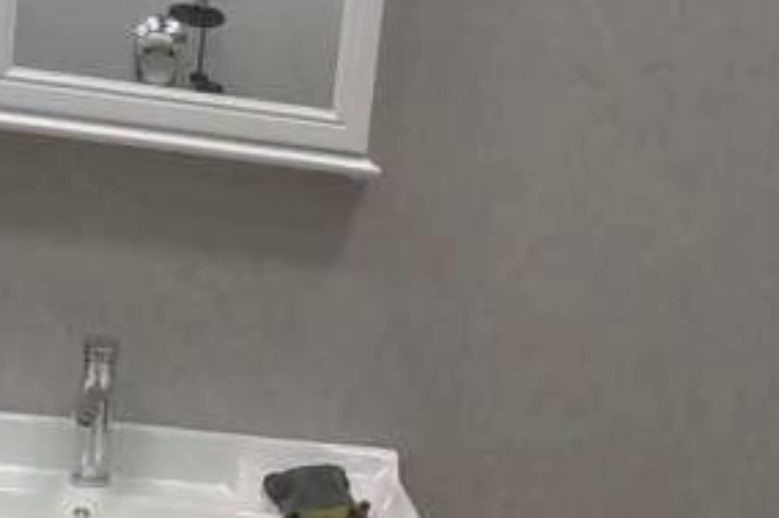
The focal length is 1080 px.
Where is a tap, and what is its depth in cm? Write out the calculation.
Location: (91, 415)
Edges: (91, 484), (97, 339)
Span in pixels = √((97 - 91)² + (484 - 339)²) = 145 px
True span ≈ 18.0 cm
Depth = focal length × true span / span in pixels = 1080 × 18.0 / 145 = 134.1 cm
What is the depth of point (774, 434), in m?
1.47
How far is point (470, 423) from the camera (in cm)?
142.5
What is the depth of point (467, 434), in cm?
142.6
